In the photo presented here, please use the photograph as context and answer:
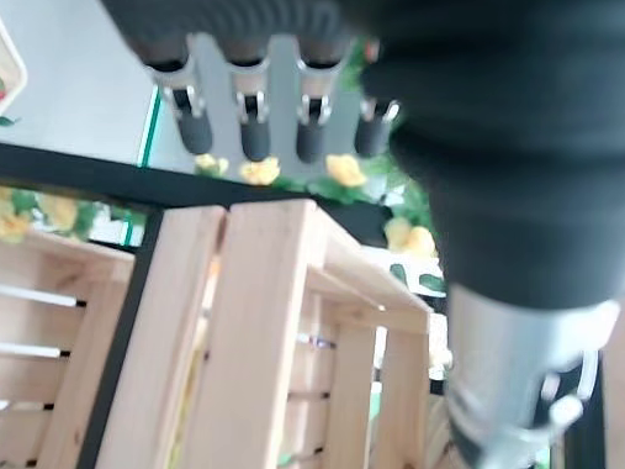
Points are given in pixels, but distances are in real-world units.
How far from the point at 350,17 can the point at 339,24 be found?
0.014 m

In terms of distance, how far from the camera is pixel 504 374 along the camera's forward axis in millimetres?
100

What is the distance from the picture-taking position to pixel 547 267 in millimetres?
74

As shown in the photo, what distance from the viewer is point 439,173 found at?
66 millimetres

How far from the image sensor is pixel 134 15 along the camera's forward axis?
0.268 feet

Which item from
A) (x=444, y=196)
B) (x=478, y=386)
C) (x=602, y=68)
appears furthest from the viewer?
(x=478, y=386)

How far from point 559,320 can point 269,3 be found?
3.37 inches

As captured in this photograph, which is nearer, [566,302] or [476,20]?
[476,20]

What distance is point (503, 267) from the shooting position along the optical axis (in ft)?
0.248

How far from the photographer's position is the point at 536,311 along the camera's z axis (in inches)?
3.23

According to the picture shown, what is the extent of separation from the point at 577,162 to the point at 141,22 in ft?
0.275

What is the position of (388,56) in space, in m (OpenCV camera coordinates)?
(0.012, -0.027, 0.062)

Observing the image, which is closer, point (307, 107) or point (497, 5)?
point (497, 5)

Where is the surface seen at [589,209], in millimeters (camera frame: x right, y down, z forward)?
(44, -4, 63)

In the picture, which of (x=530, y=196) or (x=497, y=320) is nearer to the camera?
(x=530, y=196)

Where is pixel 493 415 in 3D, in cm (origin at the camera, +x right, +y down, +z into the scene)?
(5.8, 5.8, 12.2)

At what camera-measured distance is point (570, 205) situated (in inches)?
2.48

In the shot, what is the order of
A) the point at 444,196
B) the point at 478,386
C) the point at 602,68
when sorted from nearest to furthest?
the point at 602,68, the point at 444,196, the point at 478,386

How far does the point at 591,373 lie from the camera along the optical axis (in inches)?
8.99

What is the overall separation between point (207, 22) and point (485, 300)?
8.1cm

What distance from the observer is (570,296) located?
0.256ft
